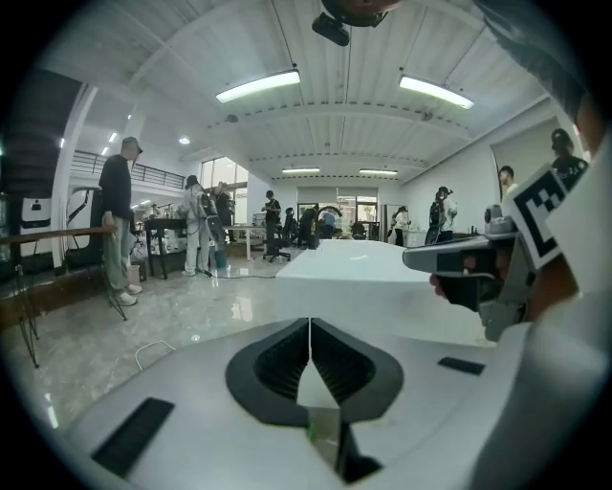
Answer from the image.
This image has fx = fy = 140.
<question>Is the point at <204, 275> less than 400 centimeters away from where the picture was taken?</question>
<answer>Yes</answer>
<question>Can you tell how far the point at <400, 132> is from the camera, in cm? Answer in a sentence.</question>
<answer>The point at <400, 132> appears at a camera distance of 238.2 centimeters.</answer>
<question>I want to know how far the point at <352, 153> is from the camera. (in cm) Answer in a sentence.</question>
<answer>From the lens, the point at <352, 153> is about 366.0 centimeters away.</answer>
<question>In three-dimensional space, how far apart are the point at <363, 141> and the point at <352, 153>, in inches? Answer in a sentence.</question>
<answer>The segment joining the point at <363, 141> and the point at <352, 153> has a length of 27.1 inches.</answer>
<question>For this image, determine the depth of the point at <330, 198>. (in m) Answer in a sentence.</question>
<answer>From the viewpoint of this photo, the point at <330, 198> is 5.370 meters away.</answer>
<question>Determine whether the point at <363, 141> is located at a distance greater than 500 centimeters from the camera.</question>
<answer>No</answer>
